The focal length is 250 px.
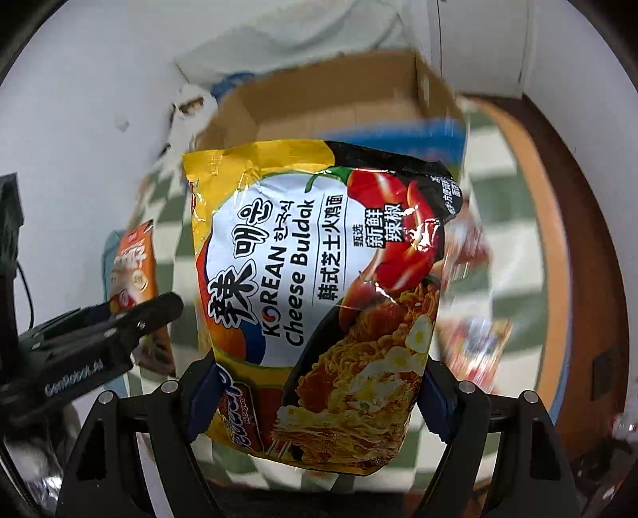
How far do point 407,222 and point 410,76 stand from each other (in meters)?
0.416

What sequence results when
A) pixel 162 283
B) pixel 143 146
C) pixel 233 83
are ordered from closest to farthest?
pixel 162 283, pixel 143 146, pixel 233 83

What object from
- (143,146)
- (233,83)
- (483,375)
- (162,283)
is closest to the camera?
(483,375)

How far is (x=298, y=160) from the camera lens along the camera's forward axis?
8.2 centimetres

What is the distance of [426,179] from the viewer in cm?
7.5

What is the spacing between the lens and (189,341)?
322mm

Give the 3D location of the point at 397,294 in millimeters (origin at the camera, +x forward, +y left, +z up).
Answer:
(73, -25, -8)

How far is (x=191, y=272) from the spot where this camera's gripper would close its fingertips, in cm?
28.8

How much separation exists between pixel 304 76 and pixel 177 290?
42.1 cm

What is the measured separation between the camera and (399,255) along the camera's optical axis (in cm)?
7.2

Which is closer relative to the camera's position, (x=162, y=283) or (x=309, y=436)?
(x=309, y=436)

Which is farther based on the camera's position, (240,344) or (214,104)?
(214,104)

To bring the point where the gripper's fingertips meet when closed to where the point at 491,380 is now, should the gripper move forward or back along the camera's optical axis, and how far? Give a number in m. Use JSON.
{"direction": "forward", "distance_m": 0.056}

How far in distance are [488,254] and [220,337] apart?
24.5 centimetres

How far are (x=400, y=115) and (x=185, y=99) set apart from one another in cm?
132.1

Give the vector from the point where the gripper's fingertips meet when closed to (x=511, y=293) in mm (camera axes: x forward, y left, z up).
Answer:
(62, -195, 11)

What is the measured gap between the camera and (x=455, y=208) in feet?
0.235

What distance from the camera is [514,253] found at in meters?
0.194

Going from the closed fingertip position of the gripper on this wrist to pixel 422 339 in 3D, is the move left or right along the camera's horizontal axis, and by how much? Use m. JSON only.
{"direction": "right", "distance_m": 0.035}

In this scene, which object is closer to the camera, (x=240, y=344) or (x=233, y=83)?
(x=240, y=344)

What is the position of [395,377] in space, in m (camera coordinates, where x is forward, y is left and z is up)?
(0.080, -0.029, -0.039)

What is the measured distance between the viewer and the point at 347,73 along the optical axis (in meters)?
0.330

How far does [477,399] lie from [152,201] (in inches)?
23.26

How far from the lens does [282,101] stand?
1.286 ft

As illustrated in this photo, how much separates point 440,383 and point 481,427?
28 millimetres

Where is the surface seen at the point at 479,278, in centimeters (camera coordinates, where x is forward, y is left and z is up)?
(20.7, -16.1, -1.1)

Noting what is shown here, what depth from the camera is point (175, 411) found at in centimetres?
6.4
